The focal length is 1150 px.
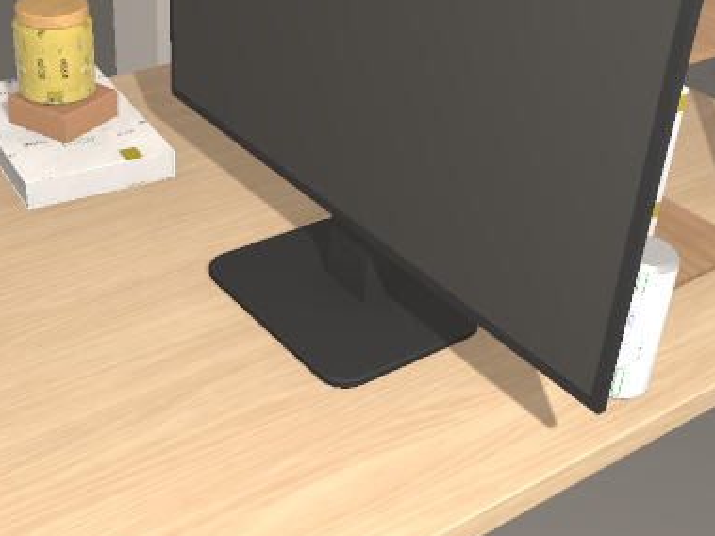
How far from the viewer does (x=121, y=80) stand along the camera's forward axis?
55.70 inches

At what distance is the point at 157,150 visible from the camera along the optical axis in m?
1.206

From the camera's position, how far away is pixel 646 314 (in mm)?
916

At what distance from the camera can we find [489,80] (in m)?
0.804

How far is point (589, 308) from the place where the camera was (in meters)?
0.794

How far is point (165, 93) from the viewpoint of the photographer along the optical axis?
1392 millimetres

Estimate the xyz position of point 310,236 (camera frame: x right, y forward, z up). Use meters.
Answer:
(-0.046, 1.127, 0.031)

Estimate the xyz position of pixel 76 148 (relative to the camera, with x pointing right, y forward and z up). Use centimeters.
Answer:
(-29.6, 119.8, 12.6)

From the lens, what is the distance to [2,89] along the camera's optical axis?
4.267 ft

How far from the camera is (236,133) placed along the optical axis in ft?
3.653

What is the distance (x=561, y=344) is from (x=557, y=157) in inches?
5.50

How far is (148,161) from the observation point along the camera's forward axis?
1.200 meters

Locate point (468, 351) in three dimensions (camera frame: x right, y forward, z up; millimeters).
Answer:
(97, 1009, -72)
